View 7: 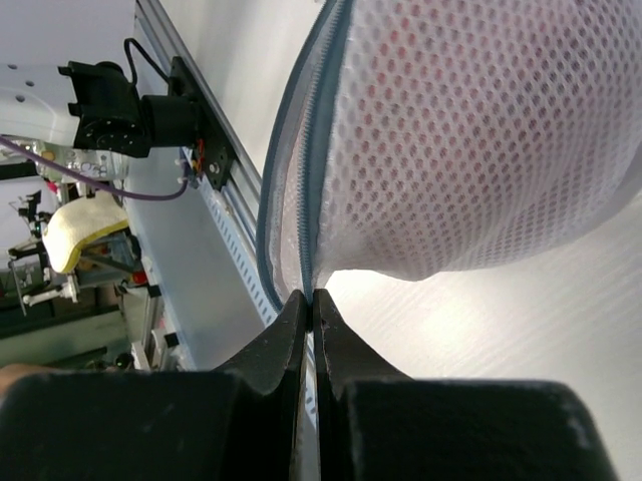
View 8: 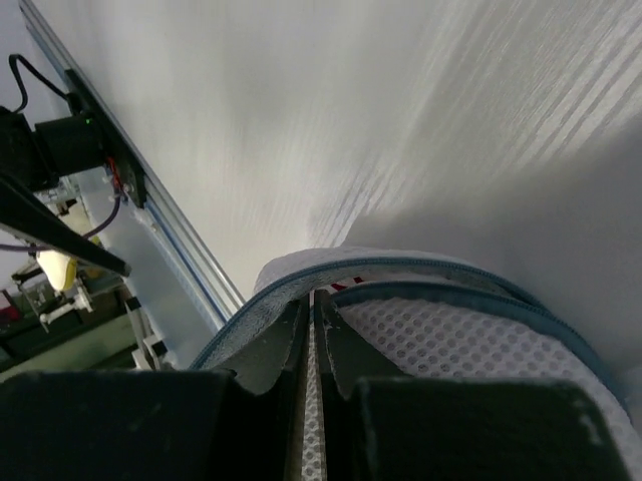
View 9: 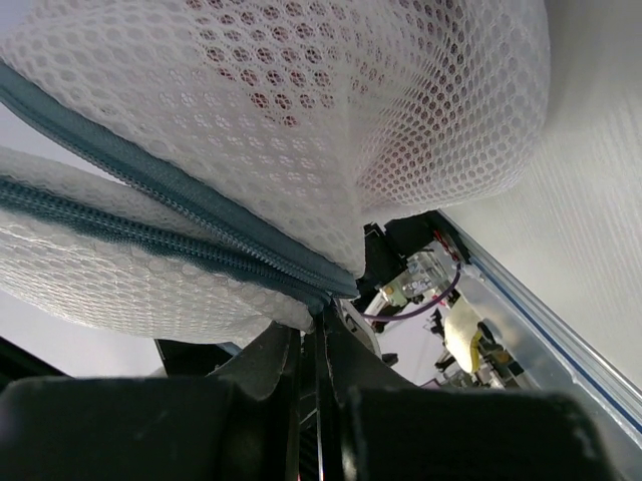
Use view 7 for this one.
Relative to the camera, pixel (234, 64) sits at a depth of 41.4 centimetres.
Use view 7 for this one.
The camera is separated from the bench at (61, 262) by 184.5 centimetres.
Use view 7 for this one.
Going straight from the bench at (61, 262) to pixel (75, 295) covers 143.6 centimetres.
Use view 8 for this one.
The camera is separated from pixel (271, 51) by 17.2 centimetres.
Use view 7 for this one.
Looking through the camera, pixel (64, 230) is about 189.4 centimetres away.
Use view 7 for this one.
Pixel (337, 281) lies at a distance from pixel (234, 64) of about 25.8 centimetres.
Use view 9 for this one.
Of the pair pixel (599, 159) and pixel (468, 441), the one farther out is pixel (599, 159).
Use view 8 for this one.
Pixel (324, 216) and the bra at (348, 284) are 6.5 centimetres apart.
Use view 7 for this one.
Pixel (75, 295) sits 306.2 centimetres from the camera.
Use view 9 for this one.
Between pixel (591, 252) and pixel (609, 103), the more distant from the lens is pixel (591, 252).
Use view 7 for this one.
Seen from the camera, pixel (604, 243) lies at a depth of 17.1 centimetres.
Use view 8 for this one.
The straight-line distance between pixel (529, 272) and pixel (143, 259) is 59.4 centimetres.
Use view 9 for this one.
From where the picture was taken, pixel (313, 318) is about 11.1 centimetres away.
